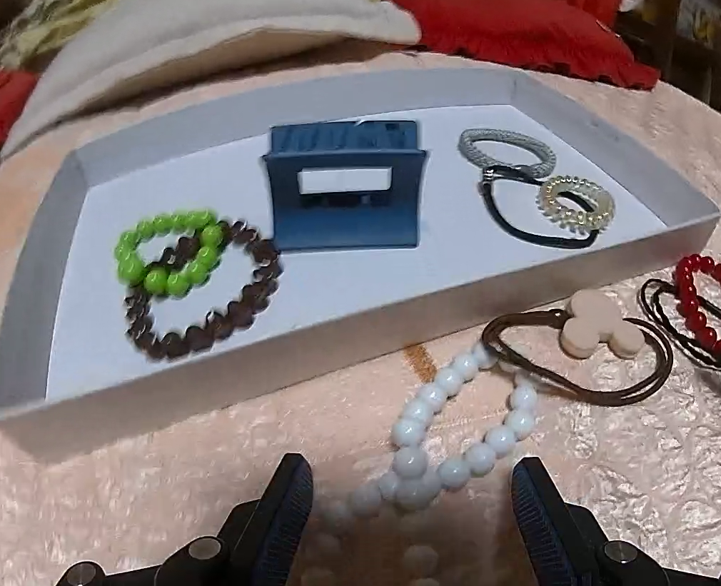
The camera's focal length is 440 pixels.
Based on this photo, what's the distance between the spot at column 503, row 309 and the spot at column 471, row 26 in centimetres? 44.7 centimetres
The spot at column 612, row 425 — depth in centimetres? 12.7 centimetres
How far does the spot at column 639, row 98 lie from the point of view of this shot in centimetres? 42.2 centimetres
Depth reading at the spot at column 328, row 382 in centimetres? 14.4 centimetres
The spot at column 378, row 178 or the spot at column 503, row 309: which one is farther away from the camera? the spot at column 378, row 178
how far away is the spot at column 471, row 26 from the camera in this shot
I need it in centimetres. 44.7 centimetres
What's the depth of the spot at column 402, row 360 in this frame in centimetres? 15.0 centimetres
